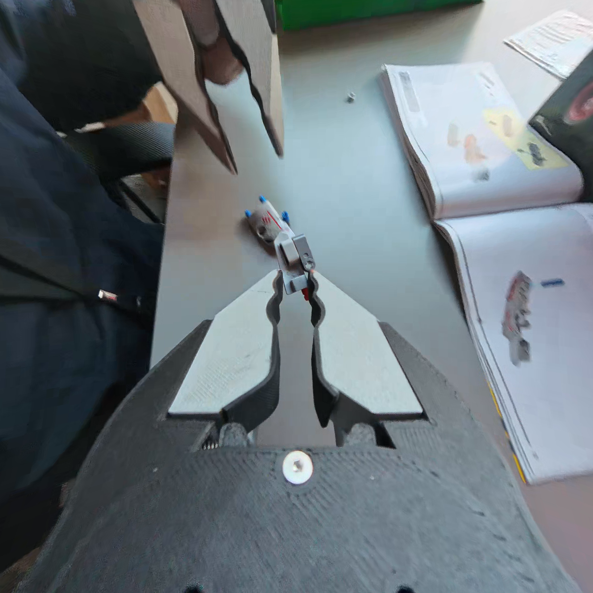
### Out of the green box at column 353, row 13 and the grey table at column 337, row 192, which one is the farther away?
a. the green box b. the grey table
a

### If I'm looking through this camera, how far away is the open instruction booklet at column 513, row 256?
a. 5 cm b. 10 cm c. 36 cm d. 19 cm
d

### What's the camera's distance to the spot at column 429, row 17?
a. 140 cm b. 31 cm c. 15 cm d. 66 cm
b

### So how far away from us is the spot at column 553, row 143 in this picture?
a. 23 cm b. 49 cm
a

